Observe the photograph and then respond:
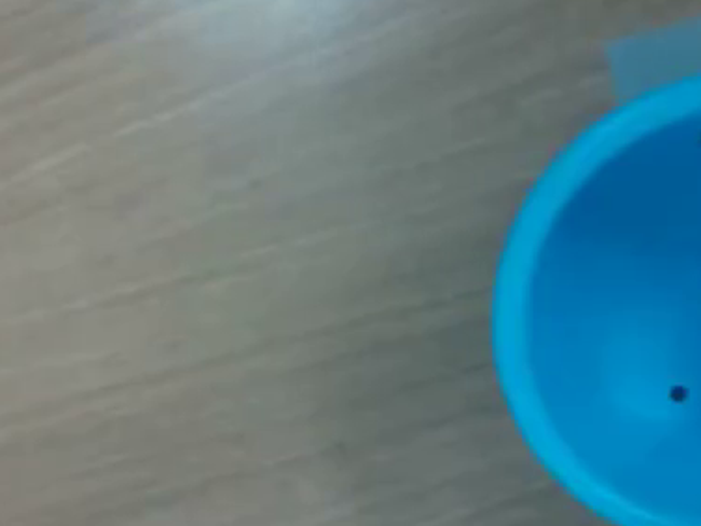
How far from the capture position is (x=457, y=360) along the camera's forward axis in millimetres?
312

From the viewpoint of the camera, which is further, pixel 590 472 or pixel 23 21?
pixel 23 21

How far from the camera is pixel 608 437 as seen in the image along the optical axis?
0.264 m

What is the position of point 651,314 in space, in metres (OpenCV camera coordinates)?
(0.079, 0.013, 0.294)

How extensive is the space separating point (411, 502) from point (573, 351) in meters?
0.071

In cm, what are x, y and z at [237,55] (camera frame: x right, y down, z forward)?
(-3.0, -5.5, 30.7)

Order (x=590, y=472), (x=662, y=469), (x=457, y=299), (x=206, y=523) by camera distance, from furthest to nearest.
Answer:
1. (x=206, y=523)
2. (x=457, y=299)
3. (x=662, y=469)
4. (x=590, y=472)

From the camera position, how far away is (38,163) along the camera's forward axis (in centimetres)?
32.1

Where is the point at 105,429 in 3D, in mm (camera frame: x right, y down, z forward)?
(-70, 48, 331)

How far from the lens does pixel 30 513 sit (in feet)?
1.114

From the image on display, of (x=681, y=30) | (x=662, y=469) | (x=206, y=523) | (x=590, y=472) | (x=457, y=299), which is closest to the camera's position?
(x=590, y=472)

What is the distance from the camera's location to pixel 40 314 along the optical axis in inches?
12.92

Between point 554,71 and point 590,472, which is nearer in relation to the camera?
point 590,472

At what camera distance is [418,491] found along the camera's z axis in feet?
1.050

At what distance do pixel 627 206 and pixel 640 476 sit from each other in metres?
0.075

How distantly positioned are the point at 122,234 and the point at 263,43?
0.216 feet

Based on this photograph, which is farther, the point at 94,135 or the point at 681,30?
the point at 94,135

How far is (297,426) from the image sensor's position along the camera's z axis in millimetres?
322

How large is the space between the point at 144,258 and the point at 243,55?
0.205 ft

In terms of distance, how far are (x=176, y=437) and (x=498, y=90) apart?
134mm

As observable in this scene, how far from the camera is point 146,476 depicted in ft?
1.089

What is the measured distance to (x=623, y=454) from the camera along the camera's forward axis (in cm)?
25.8
